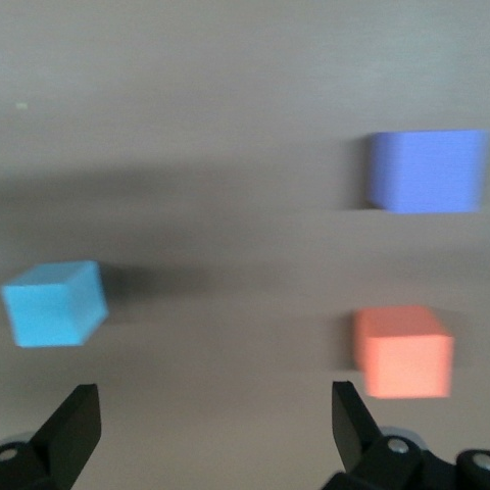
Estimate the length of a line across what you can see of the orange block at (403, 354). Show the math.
True size ≈ 8.4 cm
Opposite edges: (403, 305), (403, 397)
Size in the image = 397 - 305 = 92 px
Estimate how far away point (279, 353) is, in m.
0.409
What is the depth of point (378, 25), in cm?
31.2
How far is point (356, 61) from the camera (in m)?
0.321
